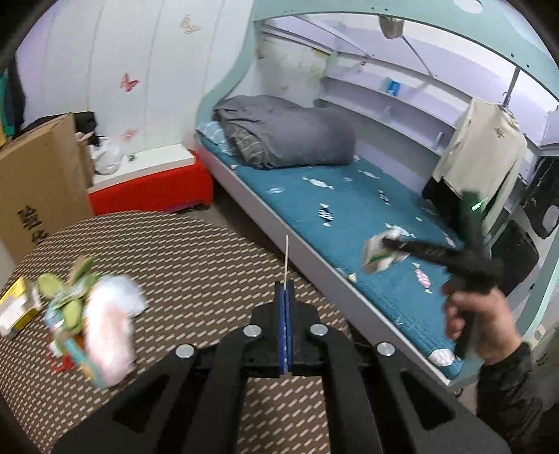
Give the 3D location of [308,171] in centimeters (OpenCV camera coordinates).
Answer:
(16.1, -36.1, 122.6)

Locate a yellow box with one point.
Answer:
(16, 308)

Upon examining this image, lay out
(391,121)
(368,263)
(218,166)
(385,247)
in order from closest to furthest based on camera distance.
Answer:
(385,247) < (368,263) < (218,166) < (391,121)

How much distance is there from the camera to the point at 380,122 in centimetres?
136.8

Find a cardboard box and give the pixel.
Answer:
[37, 185]

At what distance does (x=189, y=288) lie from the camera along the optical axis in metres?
0.232

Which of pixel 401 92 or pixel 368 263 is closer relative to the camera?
pixel 368 263

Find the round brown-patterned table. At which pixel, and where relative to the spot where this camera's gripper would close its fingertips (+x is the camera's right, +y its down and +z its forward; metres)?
(196, 264), offset (-0.108, 0.005, 0.129)

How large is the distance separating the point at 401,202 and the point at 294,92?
1.286 metres

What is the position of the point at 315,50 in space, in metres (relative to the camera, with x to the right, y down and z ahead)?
(0.305, -1.607, 1.365)

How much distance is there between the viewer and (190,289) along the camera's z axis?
0.761ft

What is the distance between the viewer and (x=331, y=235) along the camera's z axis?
81.7 centimetres

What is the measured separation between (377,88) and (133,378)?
197.1cm

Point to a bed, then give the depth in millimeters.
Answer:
(349, 210), 996 millimeters

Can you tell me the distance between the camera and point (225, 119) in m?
1.170

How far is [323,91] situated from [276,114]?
3.131 ft

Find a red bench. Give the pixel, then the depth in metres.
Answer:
(154, 192), 1.074 metres

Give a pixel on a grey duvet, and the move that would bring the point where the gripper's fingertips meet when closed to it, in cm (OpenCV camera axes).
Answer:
[290, 136], offset (5.0, -56.5, 95.8)

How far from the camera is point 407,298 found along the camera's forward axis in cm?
63.4

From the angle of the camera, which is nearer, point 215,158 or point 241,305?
point 241,305

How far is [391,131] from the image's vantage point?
4.600 ft

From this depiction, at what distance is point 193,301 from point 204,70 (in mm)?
1485

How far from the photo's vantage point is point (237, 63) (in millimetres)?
1135
